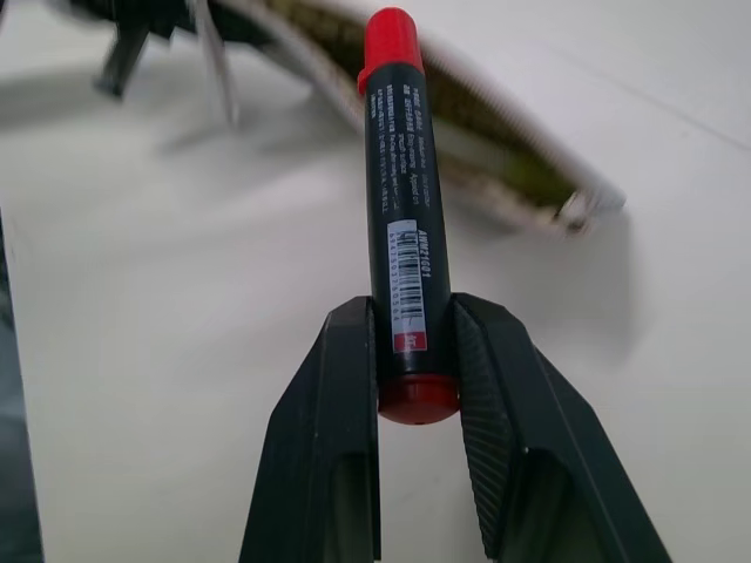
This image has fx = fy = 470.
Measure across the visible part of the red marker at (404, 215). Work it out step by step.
Actual size ≈ 1.5 cm
Opposite edges: (369, 218), (442, 213)
Apparent size = √((442 - 369)² + (218 - 213)²) = 73 px
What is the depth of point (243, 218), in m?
0.221
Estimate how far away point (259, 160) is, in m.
0.249
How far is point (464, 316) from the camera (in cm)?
8.4
